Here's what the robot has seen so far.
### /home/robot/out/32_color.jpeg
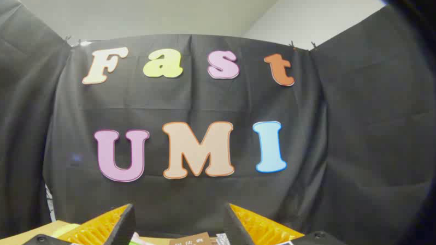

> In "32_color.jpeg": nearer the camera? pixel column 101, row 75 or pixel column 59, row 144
Pixel column 59, row 144.
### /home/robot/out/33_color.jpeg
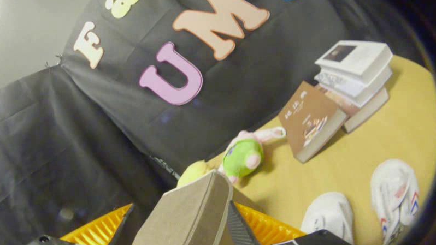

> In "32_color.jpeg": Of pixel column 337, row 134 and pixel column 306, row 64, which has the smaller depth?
Pixel column 337, row 134.
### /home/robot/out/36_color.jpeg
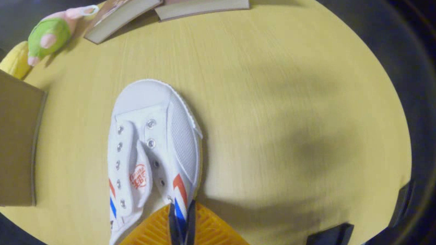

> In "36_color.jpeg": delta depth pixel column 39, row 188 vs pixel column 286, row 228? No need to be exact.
Approx. 31 mm.
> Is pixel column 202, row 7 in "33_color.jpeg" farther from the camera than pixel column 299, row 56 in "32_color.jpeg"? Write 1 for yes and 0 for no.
0
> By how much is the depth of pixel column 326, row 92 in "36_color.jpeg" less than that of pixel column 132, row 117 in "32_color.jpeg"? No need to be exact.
723 mm.
